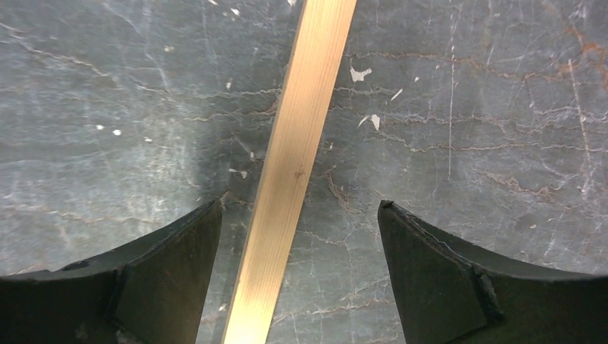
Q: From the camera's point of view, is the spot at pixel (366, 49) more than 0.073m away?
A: yes
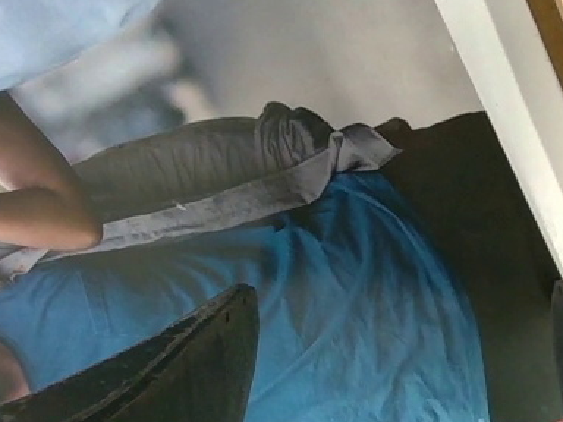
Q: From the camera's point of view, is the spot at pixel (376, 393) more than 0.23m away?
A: no
